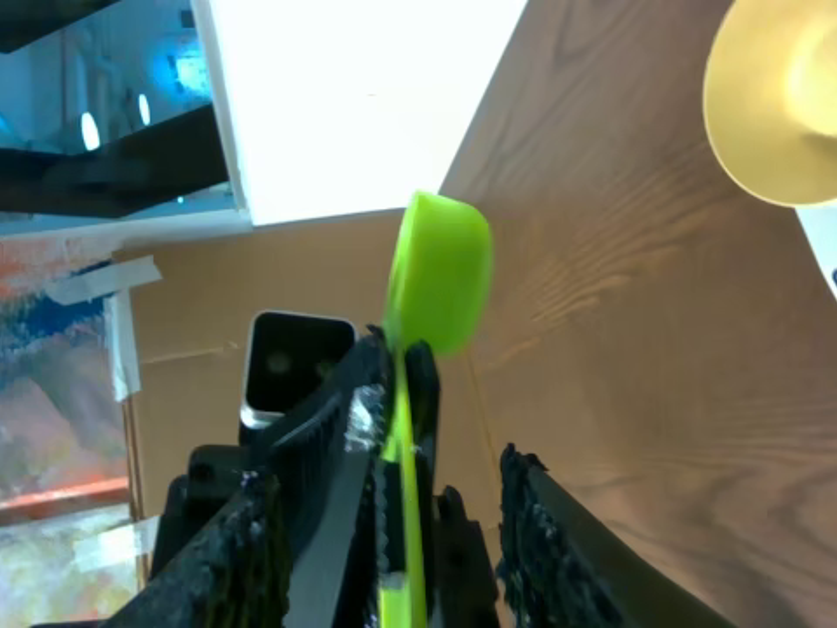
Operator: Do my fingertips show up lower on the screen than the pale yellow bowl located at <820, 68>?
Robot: Yes.
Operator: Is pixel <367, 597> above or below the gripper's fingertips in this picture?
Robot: Below.
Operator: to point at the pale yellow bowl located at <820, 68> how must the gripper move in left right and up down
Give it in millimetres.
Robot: Right by 229 mm, up by 65 mm.
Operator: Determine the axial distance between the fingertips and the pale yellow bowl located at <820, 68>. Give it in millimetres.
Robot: 244 mm.
